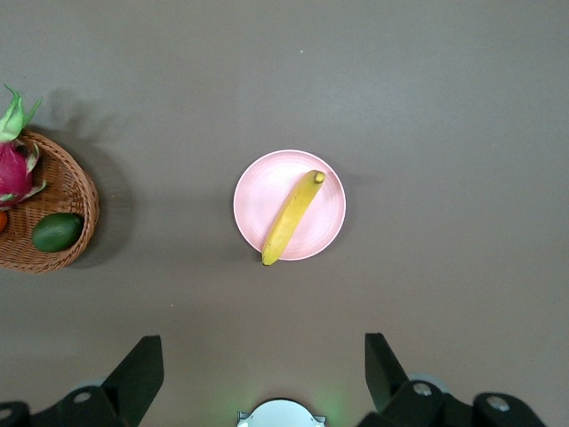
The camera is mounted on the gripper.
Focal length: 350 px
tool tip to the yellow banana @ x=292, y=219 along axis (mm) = 420
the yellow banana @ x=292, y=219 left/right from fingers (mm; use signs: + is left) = -24
